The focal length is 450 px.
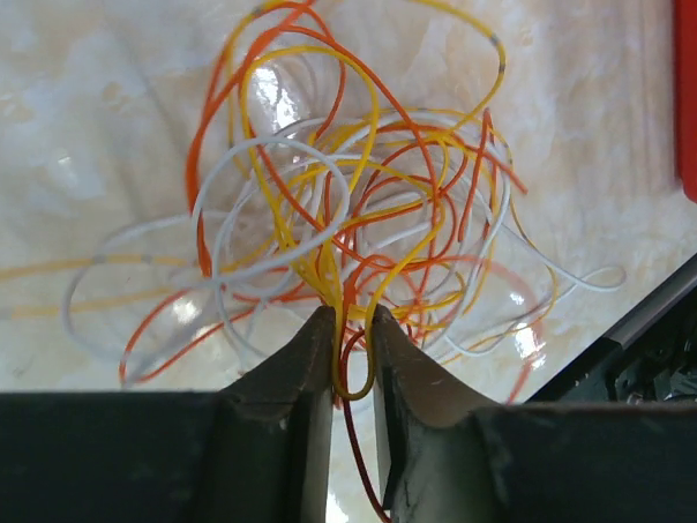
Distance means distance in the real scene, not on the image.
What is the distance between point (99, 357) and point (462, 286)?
0.176m

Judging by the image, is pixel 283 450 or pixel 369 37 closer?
pixel 283 450

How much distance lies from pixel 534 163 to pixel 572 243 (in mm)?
66

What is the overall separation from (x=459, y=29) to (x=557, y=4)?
0.064 metres

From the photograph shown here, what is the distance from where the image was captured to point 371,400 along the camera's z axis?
0.239 meters

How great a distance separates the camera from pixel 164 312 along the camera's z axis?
178 mm

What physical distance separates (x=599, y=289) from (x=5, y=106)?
1.092ft

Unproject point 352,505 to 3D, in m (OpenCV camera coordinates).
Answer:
(0.002, 0.139, 0.255)

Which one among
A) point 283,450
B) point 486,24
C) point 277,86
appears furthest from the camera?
point 486,24

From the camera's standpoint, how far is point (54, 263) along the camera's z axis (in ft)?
0.512

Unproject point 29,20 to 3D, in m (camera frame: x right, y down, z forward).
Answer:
(-0.097, -0.073, 0.136)

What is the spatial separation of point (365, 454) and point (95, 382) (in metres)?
0.144

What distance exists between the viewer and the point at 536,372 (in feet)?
0.983

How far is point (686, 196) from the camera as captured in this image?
0.326 meters

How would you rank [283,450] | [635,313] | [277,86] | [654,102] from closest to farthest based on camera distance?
[283,450]
[277,86]
[654,102]
[635,313]

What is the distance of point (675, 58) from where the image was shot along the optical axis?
278mm

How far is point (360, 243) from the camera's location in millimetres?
210

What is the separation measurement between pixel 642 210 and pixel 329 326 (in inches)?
11.08

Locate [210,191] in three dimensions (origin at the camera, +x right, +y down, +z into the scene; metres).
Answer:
(-0.053, -0.027, 0.174)

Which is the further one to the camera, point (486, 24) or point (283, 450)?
point (486, 24)

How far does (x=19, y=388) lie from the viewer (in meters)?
0.162

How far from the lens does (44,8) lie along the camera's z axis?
13.7cm

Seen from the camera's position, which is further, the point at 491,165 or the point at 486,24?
the point at 491,165
